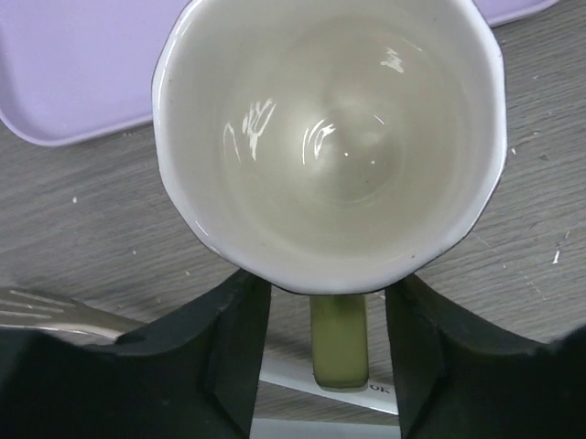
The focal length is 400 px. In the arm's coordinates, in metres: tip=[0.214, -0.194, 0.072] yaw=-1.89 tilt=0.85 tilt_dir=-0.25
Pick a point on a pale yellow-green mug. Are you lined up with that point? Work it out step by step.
Pale yellow-green mug: pixel (328, 137)
Spot straight below the gripper: (324, 269)
Offset right in the image ≈ 0.002 m
Offset up in the image ≈ 0.048 m
Image right, in the arm's axes = (cos(yaw), sin(yaw)) = (cos(-1.89), sin(-1.89)) = (-0.314, -0.949)
Image up, in the arm's axes = (-sin(yaw), cos(yaw)) = (0.949, -0.314)
Move = offset right × image right + offset up × image up = 0.002 × (-0.314, -0.949) + 0.048 × (0.949, -0.314) = (0.045, -0.017) m
Target = tip + move = (0.214, -0.194) + (0.045, -0.017) = (0.259, -0.211) m
Distance to move = √(0.045² + (-0.017)²) = 0.048 m
Lined up (within 0.02 m)? 0.048 ≥ 0.02, so no
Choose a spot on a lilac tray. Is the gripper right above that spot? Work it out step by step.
Lilac tray: pixel (53, 73)
Spot straight below the gripper: (324, 269)
Offset right in the image ≈ -0.155 m
Offset up in the image ≈ 0.097 m
Image right, in the arm's axes = (cos(yaw), sin(yaw)) = (cos(-1.89), sin(-1.89)) = (-0.314, -0.949)
Image up, in the arm's axes = (-sin(yaw), cos(yaw)) = (0.949, -0.314)
Move = offset right × image right + offset up × image up = -0.155 × (-0.314, -0.949) + 0.097 × (0.949, -0.314) = (0.141, 0.117) m
Target = tip + move = (0.214, -0.194) + (0.141, 0.117) = (0.355, -0.077) m
Distance to move = √(0.141² + 0.117²) = 0.183 m
Lined up (within 0.02 m)? 0.183 ≥ 0.02, so no
